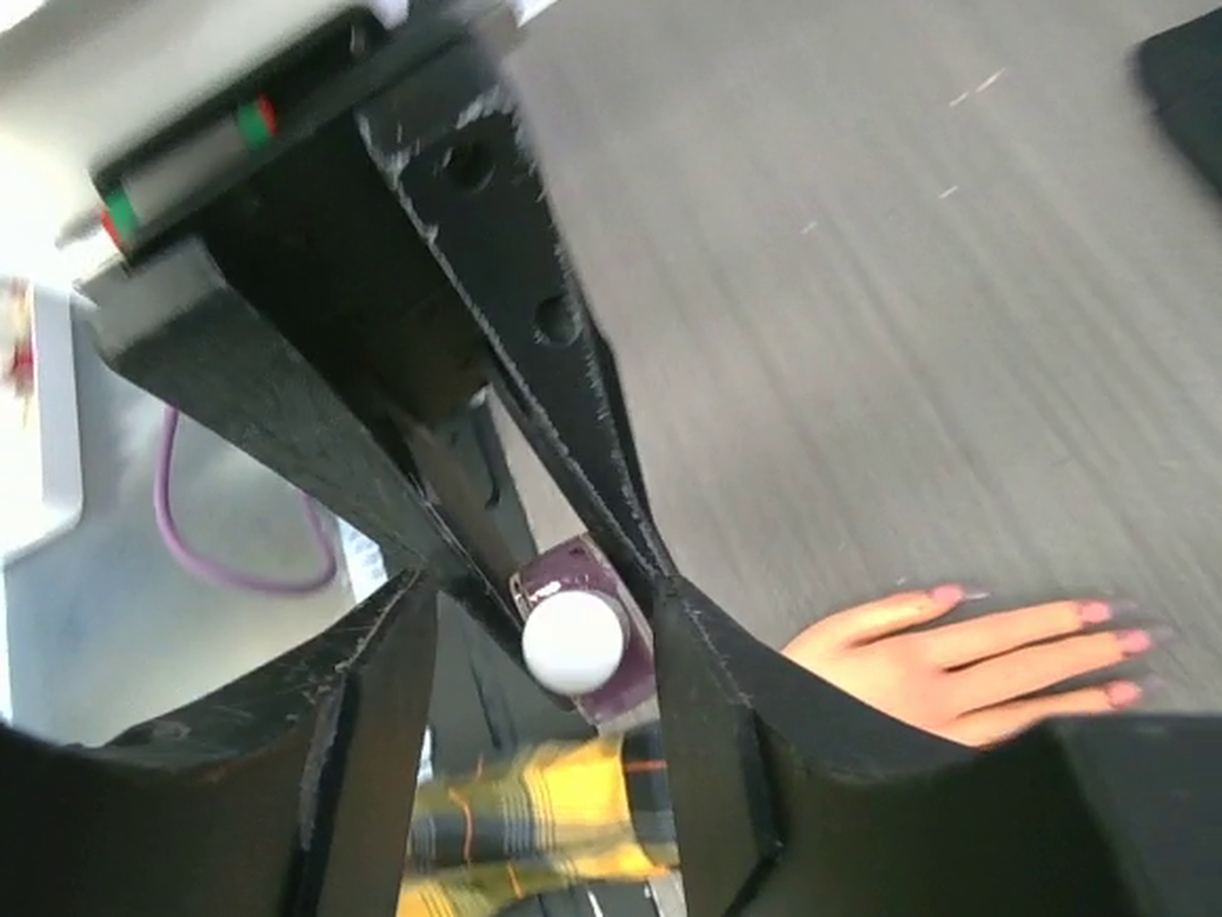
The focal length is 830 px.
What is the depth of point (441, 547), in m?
0.156
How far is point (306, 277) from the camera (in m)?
0.140
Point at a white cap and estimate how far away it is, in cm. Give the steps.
Pixel: (574, 631)
Endpoints: (575, 591), (575, 694)
Apparent size = 694 - 591 = 103 px
Actual size ≈ 1.6 cm
Distance from the camera = focal length · actual size / apparent size = 830 · 1.6 / 103 = 12.9 cm
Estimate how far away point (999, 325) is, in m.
0.406
